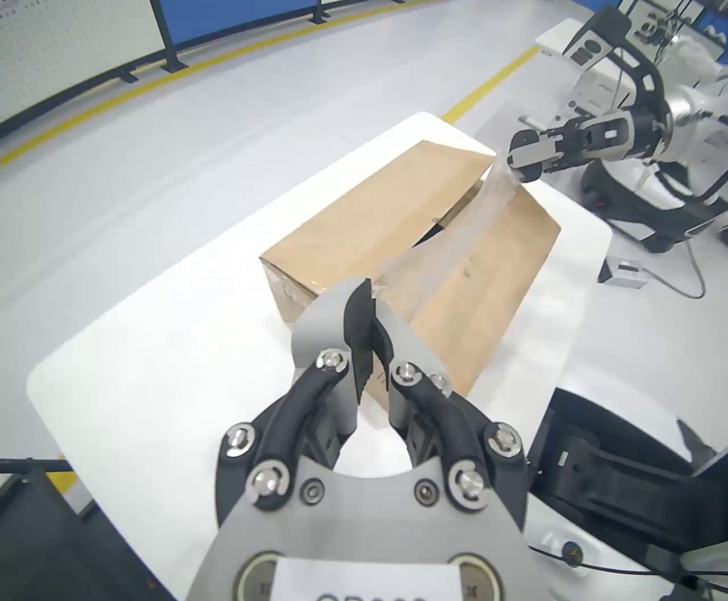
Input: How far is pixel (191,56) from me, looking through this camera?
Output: Approx. 173.7 cm.
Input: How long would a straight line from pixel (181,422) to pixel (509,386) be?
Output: Approx. 46.5 cm.
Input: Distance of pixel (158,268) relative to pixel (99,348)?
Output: Approx. 87.2 cm.
